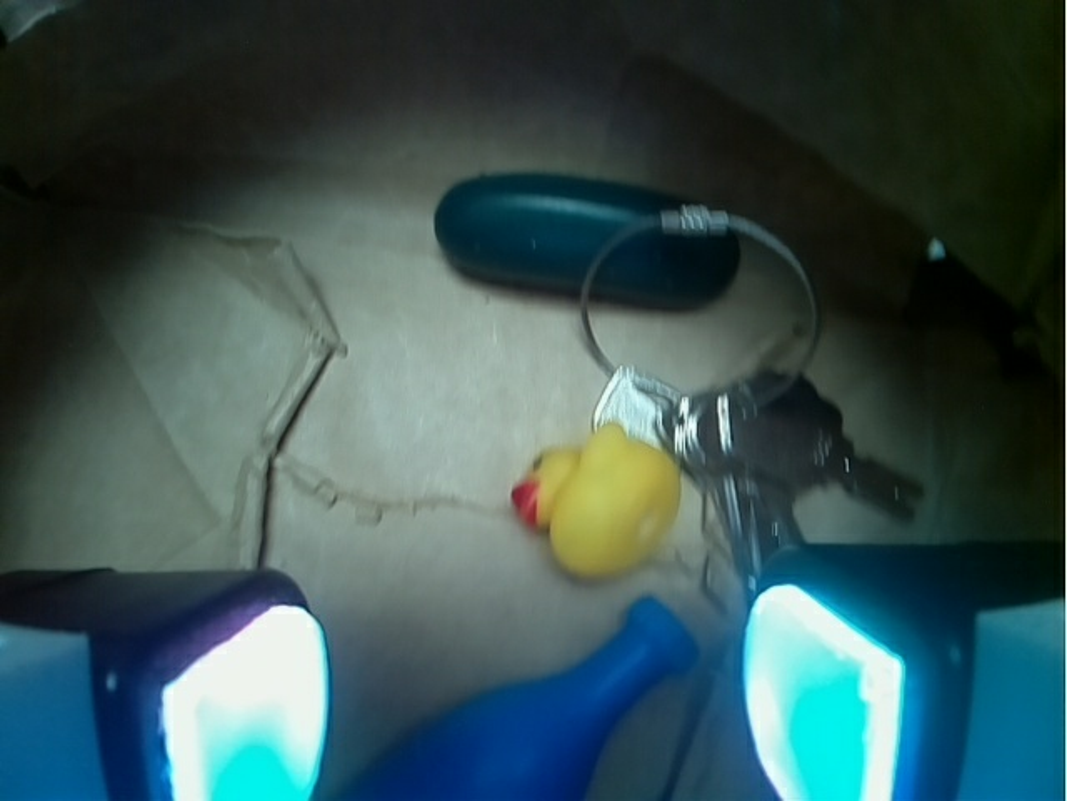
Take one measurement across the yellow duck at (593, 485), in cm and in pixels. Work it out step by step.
True span ≈ 2.8 cm
Endpoints: (563, 449), (650, 553)
Span in pixels = √((650 - 563)² + (553 - 449)²) = 136 px
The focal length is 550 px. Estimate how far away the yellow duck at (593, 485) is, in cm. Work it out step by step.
Depth = focal length · true span / span in pixels = 550 · 2.8 / 136 = 11.3 cm
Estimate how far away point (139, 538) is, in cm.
12.8
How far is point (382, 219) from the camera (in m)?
0.14
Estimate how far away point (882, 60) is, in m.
0.08
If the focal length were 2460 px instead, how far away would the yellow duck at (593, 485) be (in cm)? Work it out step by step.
Depth = focal length · true span / span in pixels = 2460 · 2.8 / 136 = 50.6 cm
